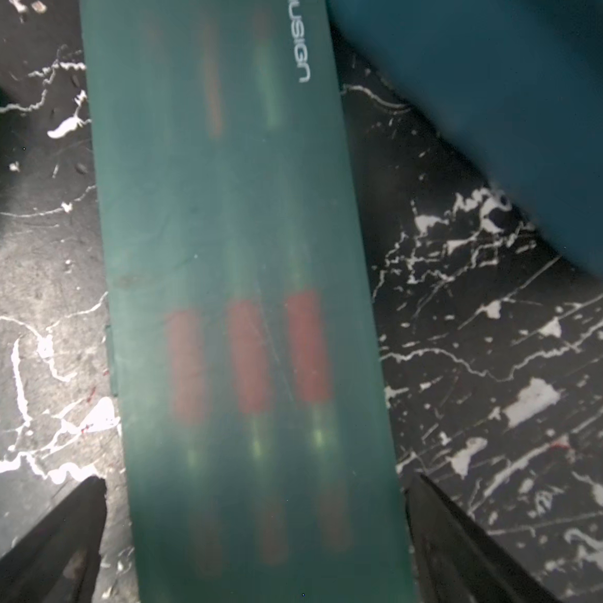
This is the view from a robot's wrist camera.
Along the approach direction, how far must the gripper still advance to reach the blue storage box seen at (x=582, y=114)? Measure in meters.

Approx. 0.022 m.

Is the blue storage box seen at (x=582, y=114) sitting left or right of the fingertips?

Right.

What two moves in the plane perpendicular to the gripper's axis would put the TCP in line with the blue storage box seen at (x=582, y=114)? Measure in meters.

Right: 0.070 m, then up: 0.087 m.

